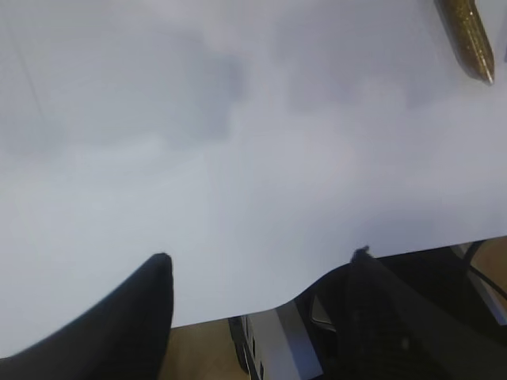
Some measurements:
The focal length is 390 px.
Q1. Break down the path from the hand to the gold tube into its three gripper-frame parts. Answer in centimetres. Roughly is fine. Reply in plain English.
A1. 11 cm to the right, 6 cm up and 12 cm forward in the gripper frame.

